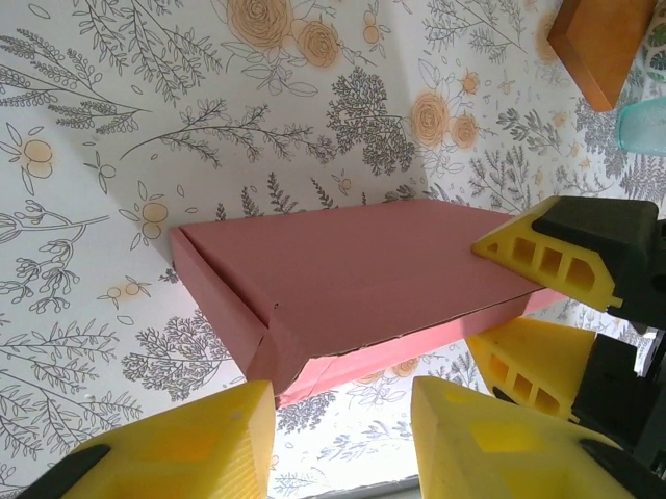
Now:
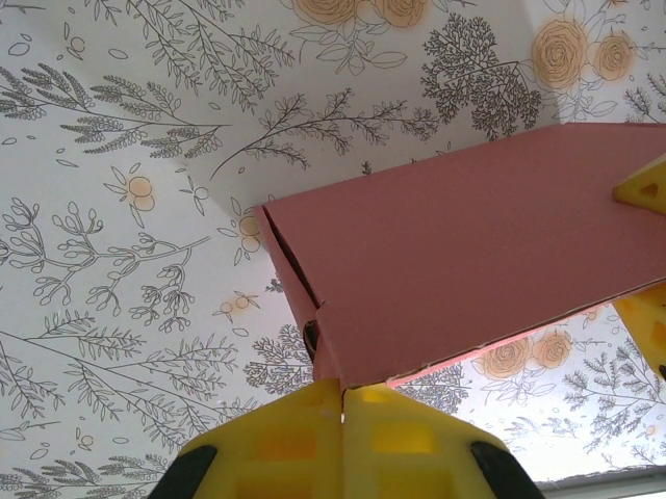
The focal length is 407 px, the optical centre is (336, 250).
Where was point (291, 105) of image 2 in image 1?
[213, 107]
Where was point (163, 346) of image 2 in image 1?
[31, 329]
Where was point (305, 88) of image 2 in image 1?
[227, 95]
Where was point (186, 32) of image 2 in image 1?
[120, 14]
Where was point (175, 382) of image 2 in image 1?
[37, 370]
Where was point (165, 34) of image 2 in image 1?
[97, 9]
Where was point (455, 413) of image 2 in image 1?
[322, 415]
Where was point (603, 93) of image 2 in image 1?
[456, 156]
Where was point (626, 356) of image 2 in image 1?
[458, 369]
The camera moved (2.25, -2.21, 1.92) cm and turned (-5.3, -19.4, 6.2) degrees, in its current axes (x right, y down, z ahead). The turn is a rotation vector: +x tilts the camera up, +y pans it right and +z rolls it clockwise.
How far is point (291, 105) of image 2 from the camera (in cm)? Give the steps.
Same point in image 1: (213, 107)
Lens distortion: small
Corrected for the turn = (213, 107) rotated by (5.3, 19.4, -6.2) degrees = (336, 78)
Shift in x = 336 - 291 = 45 px
Pixels from centre = 336 - 336 = 0 px
Depth = (focal length * move right - pixels from centre * move ahead) / shift = (407 * 2.25 - 0 * 1.92) / 45 = (915.75 - 0) / 45 = 915.75 / 45 = 20.4 cm
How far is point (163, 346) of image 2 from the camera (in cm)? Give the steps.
Same point in image 1: (31, 329)
Lens distortion: small
Corrected for the turn = (31, 329) rotated by (5.3, 19.4, -6.2) degrees = (217, 301)
Shift in x = 217 - 163 = 54 px
Pixels from centre = 217 - 336 = -119 px
Depth = (focal length * move right - pixels from centre * move ahead) / shift = (407 * 2.25 - (-119) * 1.92) / 54 = (915.75 - (-228.48)) / 54 = 1144.23 / 54 = 21.2 cm
